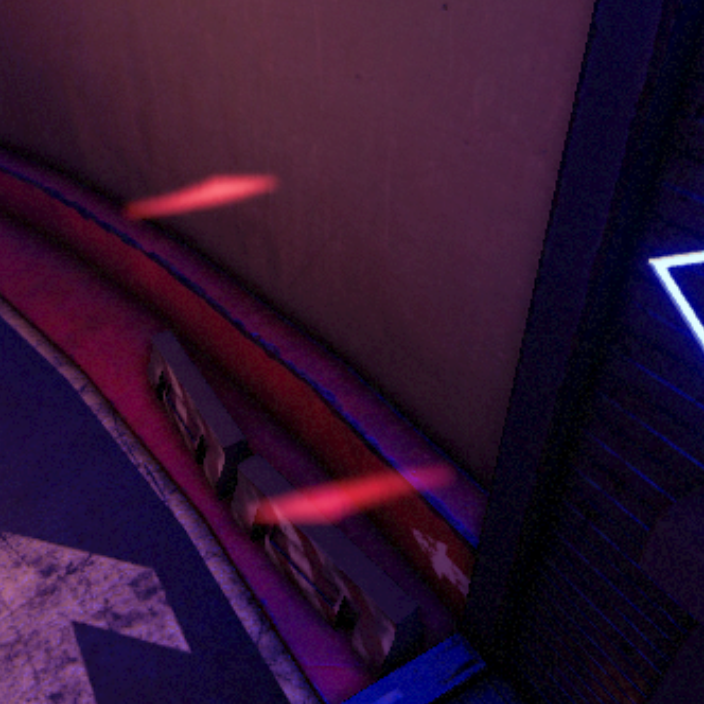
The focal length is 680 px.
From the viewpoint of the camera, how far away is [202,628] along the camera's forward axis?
7.29 metres

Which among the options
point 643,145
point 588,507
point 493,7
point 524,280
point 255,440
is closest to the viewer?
point 643,145

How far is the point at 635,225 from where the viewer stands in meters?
3.82

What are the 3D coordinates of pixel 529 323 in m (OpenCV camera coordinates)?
(1.09, -0.19, 4.51)

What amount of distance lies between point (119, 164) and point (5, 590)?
685cm

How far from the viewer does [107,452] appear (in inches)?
358

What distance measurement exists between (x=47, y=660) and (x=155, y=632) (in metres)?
1.15

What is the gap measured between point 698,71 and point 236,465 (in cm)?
635

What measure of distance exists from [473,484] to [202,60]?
581cm

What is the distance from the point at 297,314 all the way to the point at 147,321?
11.7 ft

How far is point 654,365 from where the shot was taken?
412 centimetres

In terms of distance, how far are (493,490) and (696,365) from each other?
6.88ft

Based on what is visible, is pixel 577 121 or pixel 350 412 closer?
pixel 577 121

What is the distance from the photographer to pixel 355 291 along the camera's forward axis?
7.67 m

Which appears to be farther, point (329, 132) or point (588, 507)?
point (329, 132)

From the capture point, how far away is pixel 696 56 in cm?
327

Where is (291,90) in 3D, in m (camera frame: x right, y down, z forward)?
(-0.66, -2.75, 6.97)

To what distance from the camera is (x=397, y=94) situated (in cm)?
583

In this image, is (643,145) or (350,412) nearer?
(643,145)

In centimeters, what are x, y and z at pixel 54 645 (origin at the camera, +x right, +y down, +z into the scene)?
(-322, 314, 705)

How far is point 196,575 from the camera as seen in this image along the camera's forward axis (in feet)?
25.5

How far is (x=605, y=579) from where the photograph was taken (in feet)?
17.0

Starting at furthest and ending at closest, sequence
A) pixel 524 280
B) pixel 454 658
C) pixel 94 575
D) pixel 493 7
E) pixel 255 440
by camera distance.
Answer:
1. pixel 255 440
2. pixel 94 575
3. pixel 454 658
4. pixel 524 280
5. pixel 493 7
